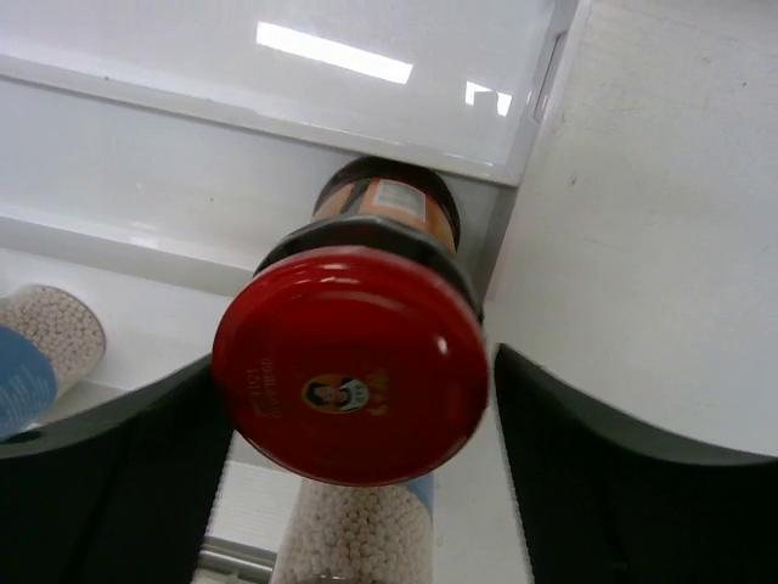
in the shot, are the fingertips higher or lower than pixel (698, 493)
higher

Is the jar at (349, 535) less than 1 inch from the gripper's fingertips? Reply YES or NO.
NO

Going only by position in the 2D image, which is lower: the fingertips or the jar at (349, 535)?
the jar at (349, 535)

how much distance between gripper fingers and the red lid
1.7 inches

